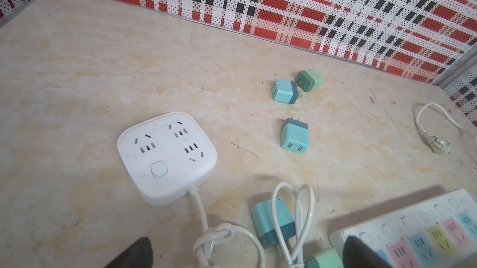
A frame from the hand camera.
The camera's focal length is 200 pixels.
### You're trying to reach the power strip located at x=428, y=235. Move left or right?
right

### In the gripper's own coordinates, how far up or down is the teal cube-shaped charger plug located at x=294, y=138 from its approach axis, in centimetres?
5.5cm down

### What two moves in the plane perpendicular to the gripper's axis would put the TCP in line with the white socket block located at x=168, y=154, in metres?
0.091m to the left; 0.034m down

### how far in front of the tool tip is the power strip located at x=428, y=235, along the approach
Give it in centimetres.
approximately 12.2cm

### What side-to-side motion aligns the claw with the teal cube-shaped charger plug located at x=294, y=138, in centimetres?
7.8cm to the right

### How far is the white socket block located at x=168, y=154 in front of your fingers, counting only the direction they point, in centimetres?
approximately 14.0cm

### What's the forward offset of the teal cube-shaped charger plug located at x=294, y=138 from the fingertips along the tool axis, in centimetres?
approximately 21.8cm

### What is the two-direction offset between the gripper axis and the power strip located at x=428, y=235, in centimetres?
25.4cm to the right; 15.0cm down

